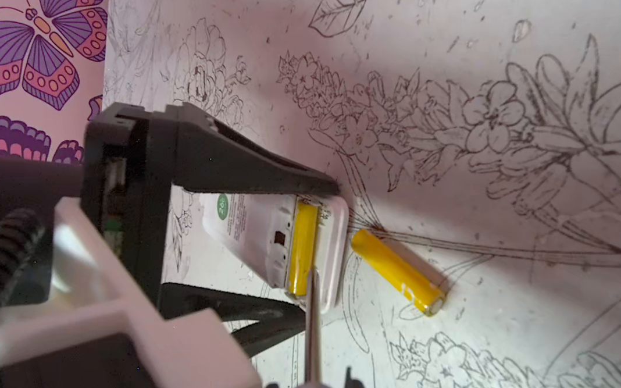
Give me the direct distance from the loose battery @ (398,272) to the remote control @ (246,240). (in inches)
about 4.3 inches
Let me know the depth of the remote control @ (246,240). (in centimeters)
about 23.5 centimeters
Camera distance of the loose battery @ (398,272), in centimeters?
about 15.2 centimeters
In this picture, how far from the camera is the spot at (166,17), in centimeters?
about 38.0 centimeters
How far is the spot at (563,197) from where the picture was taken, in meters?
about 0.115 meters
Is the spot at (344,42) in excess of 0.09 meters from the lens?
yep
